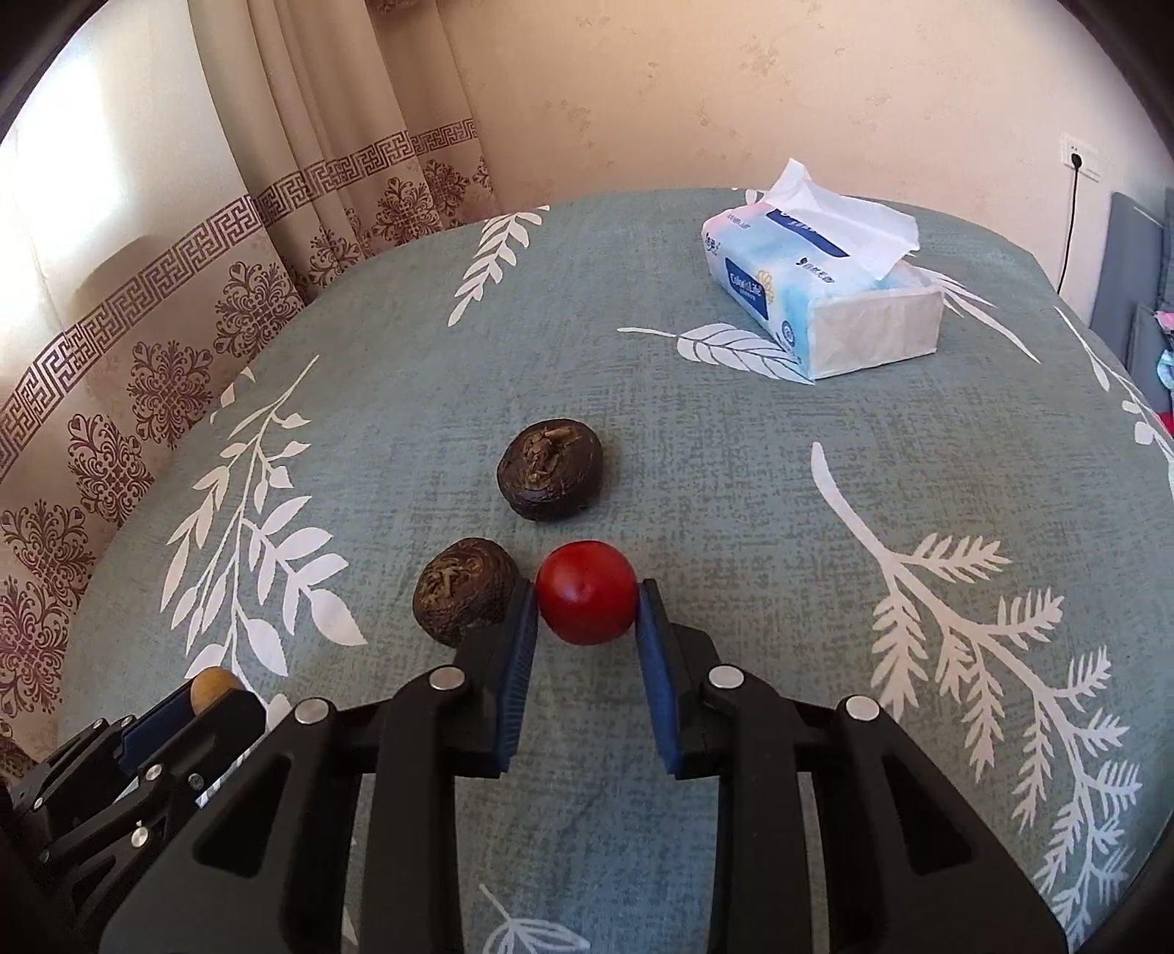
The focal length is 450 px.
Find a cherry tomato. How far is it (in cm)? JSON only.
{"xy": [585, 601], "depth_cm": 11.3}
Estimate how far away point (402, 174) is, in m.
0.534
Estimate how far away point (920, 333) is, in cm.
17.2
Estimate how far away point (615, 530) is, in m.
0.164
